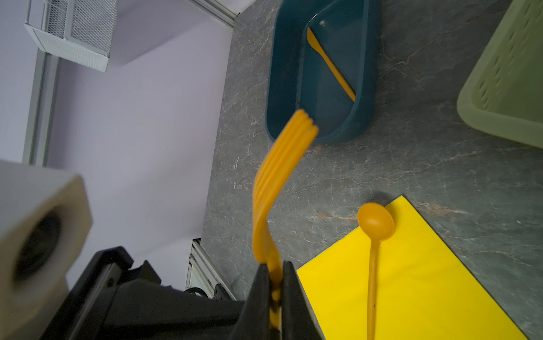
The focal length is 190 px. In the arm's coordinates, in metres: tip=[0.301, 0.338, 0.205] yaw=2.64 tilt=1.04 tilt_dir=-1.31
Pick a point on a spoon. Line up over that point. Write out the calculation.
Spoon: pixel (376, 221)
Where the gripper would land: (400, 233)
Gap right in the image ~ -0.017 m
Gap up in the image ~ 0.012 m
Image right, in the arm's axes = (cos(yaw), sin(yaw)) = (cos(2.64), sin(2.64)) = (-0.877, 0.481)
Image up, in the arm's axes = (-sin(yaw), cos(yaw)) = (-0.481, -0.877)
Move = gap right * image right + gap up * image up = -0.017 * (-0.877, 0.481) + 0.012 * (-0.481, -0.877) = (0.009, -0.019) m
New position = tip + move = (0.301, 0.338) + (0.009, -0.019) = (0.310, 0.319) m
Distance to move = sqrt(0.009**2 + (-0.019)**2) = 0.021 m
Lined up to begin with (within 0.02 m)? 0.021 >= 0.02, so no
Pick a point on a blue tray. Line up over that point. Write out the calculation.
Blue tray: pixel (282, 74)
Where the gripper would land: (400, 233)
Gap right in the image ~ -0.140 m
Gap up in the image ~ 0.245 m
Image right, in the arm's axes = (cos(yaw), sin(yaw)) = (cos(2.64), sin(2.64)) = (-0.877, 0.481)
Image up, in the arm's axes = (-sin(yaw), cos(yaw)) = (-0.481, -0.877)
Move = gap right * image right + gap up * image up = -0.140 * (-0.877, 0.481) + 0.245 * (-0.481, -0.877) = (0.005, -0.282) m
New position = tip + move = (0.301, 0.338) + (0.005, -0.282) = (0.306, 0.056) m
Distance to move = sqrt(0.005**2 + (-0.282)**2) = 0.282 m
Lined up to begin with (within 0.02 m)? 0.282 >= 0.02, so no
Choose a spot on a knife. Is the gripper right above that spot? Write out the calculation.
Knife: pixel (330, 66)
Where the gripper would land: (400, 233)
Gap right in the image ~ -0.067 m
Gap up in the image ~ 0.235 m
Image right, in the arm's axes = (cos(yaw), sin(yaw)) = (cos(2.64), sin(2.64)) = (-0.877, 0.481)
Image up, in the arm's axes = (-sin(yaw), cos(yaw)) = (-0.481, -0.877)
Move = gap right * image right + gap up * image up = -0.067 * (-0.877, 0.481) + 0.235 * (-0.481, -0.877) = (-0.054, -0.238) m
New position = tip + move = (0.301, 0.338) + (-0.054, -0.238) = (0.247, 0.100) m
Distance to move = sqrt((-0.054)**2 + (-0.238)**2) = 0.244 m
Lined up (within 0.02 m)? 0.244 >= 0.02, so no
